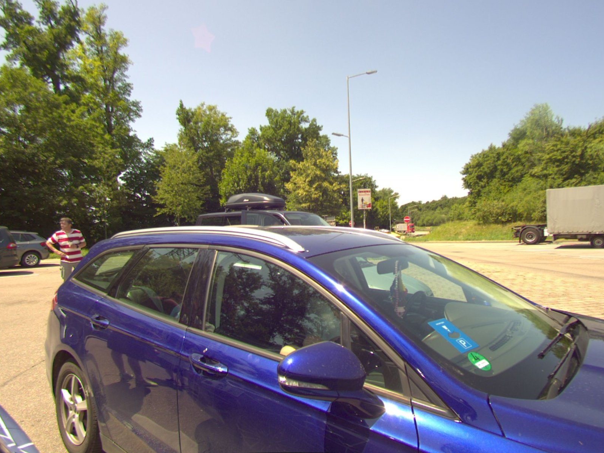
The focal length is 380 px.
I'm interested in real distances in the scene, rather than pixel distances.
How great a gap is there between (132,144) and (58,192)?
13232 mm

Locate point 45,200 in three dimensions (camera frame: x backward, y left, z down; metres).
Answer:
(-24.02, 16.59, -1.66)

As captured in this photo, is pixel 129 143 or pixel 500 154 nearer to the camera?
pixel 129 143

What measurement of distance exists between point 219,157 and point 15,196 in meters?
30.0

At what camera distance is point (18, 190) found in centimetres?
2420

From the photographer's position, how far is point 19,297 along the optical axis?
840cm

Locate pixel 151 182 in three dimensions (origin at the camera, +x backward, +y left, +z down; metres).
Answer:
(-38.22, 15.42, -4.39)

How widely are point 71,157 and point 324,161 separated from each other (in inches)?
751

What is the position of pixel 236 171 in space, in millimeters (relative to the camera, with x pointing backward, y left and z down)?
(-35101, 6140, -5032)

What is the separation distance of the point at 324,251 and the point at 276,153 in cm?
7133

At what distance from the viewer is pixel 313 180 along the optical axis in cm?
2485

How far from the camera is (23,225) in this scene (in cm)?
2635

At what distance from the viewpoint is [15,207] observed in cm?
2371

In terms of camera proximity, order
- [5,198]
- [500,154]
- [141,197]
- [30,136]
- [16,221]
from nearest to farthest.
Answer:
1. [5,198]
2. [16,221]
3. [30,136]
4. [141,197]
5. [500,154]

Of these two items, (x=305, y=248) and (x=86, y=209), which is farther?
(x=86, y=209)

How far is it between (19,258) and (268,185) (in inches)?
880

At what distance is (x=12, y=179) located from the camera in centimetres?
2491

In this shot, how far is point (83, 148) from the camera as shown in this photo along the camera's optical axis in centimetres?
2740

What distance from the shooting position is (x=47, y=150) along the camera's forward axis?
28.0 meters

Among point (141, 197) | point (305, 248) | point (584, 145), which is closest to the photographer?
point (305, 248)

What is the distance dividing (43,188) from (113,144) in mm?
9289

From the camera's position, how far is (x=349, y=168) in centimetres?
2705

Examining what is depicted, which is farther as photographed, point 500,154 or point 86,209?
point 500,154
